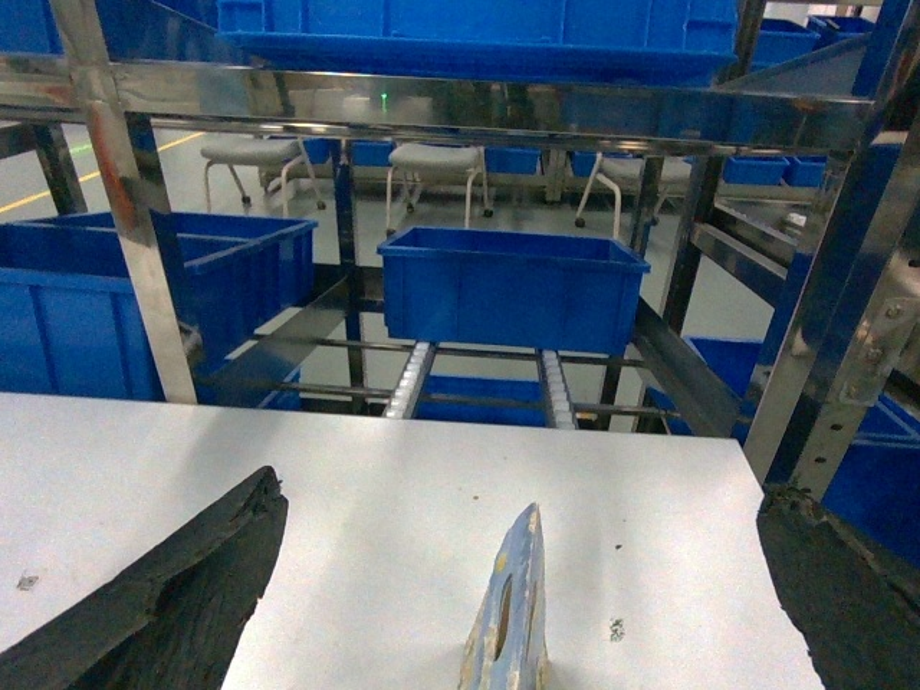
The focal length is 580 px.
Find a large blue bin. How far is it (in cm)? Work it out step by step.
Position in the image: (457, 286)
Edges: (385, 280), (637, 298)
Size in the image = √((637 − 385)² + (298 − 280)²) = 253 px
True size ≈ 43.8 cm
Depth = focal length × true size ÷ size in the image = 580 × 43.8 ÷ 253 = 100.4 cm
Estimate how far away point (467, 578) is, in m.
0.455
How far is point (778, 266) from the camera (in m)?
0.811
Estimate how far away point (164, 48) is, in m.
0.538
